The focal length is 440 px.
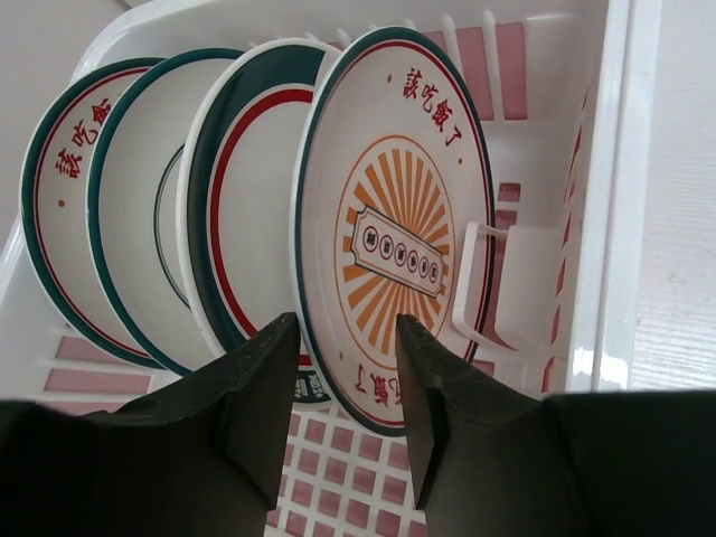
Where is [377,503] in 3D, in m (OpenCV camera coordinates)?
(0.010, 0.139, 0.264)

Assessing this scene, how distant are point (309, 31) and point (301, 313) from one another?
0.615 ft

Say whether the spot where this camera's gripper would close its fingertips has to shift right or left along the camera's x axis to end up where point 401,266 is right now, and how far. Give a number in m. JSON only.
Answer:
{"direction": "right", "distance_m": 0.024}

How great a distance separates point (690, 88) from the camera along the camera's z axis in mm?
277

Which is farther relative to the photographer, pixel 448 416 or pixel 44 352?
pixel 44 352

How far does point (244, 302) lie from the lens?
0.187 m

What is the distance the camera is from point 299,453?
0.291m

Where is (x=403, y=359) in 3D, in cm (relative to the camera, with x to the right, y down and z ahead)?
(1.2, 2.4, 12.6)

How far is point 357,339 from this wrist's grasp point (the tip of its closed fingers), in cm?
3.0

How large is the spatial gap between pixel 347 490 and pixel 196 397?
22.5 cm

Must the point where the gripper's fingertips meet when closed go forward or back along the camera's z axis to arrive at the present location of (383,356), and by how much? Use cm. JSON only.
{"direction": "forward", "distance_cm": 4.1}

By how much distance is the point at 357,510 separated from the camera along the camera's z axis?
0.268 metres

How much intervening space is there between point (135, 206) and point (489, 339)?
0.193m

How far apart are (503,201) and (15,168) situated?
0.427 metres

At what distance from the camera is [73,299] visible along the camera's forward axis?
21.1 cm

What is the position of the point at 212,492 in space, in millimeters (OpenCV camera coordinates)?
(-24, 35, 70)

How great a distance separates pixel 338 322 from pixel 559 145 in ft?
0.632

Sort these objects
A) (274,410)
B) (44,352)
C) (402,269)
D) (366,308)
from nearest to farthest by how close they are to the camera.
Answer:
(274,410) → (366,308) → (402,269) → (44,352)

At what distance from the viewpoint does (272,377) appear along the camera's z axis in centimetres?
11.2

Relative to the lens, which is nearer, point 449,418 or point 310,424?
point 449,418

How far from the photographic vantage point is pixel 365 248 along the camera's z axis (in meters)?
0.181

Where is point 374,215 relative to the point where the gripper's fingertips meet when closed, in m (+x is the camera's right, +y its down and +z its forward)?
(0.011, -0.041, 0.035)

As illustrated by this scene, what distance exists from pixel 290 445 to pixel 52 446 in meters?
0.275

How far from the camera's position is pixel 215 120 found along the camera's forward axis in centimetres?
16.4

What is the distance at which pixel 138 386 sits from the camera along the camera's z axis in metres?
0.317

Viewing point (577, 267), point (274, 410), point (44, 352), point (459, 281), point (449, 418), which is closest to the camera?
point (449, 418)
